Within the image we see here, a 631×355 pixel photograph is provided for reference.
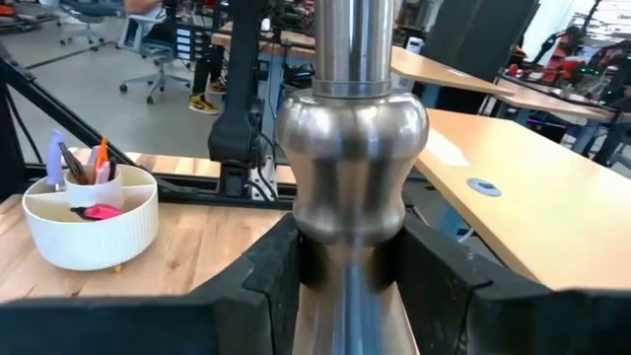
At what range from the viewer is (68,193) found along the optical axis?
1.265 ft

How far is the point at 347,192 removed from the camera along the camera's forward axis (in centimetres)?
7.7

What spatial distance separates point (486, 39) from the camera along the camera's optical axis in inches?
83.24

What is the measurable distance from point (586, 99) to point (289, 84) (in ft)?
7.842

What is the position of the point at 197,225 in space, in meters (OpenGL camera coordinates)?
(-0.201, -0.085, -0.544)

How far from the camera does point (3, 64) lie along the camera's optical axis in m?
0.446

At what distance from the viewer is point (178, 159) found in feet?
2.351

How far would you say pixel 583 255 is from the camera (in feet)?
1.772

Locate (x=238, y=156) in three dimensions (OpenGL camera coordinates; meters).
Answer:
(-0.133, 0.034, -0.554)

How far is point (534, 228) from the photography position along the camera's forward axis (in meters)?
0.595

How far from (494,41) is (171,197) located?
2272 millimetres

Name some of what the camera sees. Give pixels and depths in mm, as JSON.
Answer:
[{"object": "stand", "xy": [350, 177], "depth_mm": 75}]

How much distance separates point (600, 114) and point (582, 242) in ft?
7.355

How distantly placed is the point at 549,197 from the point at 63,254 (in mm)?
920

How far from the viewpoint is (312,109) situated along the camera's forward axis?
0.074 m

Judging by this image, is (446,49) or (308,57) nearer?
(308,57)

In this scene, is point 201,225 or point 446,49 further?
point 446,49

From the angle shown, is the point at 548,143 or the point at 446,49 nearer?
the point at 548,143
